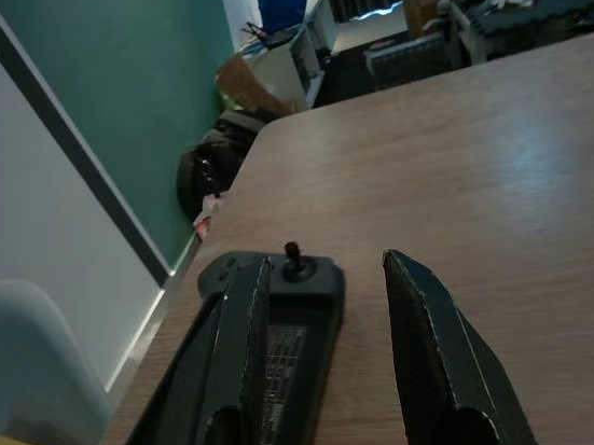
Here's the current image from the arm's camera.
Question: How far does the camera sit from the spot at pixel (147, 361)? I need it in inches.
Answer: I'd say 11.2 in.

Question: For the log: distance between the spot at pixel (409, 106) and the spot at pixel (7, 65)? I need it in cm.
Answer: 106.1 cm

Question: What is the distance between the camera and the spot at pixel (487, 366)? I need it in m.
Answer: Somewhere near 0.072 m.

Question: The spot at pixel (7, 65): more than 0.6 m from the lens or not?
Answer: yes

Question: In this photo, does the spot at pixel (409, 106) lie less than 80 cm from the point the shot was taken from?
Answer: yes

